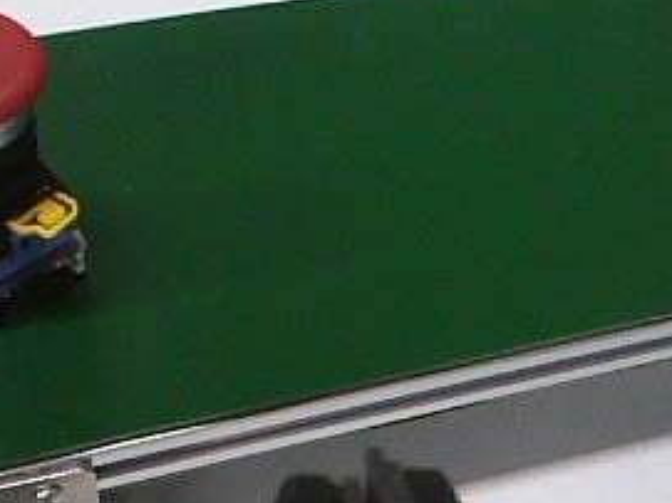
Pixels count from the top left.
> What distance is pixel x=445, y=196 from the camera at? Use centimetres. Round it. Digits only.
35
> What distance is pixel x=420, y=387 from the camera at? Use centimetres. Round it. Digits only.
32
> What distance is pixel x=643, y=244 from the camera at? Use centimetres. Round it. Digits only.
34
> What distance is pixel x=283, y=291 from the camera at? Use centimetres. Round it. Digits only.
33
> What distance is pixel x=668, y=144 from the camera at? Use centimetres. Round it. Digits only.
37
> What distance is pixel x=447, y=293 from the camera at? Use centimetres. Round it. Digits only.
33
